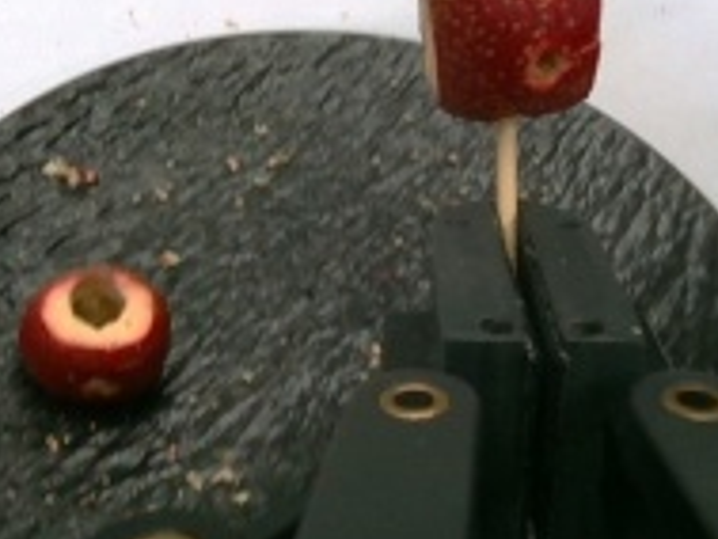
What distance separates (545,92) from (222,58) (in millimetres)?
180

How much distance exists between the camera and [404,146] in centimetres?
23.9

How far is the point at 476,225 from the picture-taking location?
9.4cm

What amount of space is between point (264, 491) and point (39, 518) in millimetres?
41

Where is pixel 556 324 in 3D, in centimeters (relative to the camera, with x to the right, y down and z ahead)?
(1.9, 0.5, 7.9)

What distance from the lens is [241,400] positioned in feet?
0.60

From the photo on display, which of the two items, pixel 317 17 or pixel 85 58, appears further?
pixel 317 17

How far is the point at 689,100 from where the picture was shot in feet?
0.96

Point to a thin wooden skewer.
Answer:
(507, 176)

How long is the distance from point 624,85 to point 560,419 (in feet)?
0.81

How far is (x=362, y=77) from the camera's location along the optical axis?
0.25m

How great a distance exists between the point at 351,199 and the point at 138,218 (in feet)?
0.18

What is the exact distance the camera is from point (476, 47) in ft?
0.26

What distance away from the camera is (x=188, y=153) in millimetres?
226

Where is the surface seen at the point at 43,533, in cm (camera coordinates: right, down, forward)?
(-5.7, 4.8, 15.6)

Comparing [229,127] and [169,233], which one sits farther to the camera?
[229,127]

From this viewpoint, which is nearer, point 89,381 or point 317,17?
point 89,381

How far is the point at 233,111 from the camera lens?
0.778ft
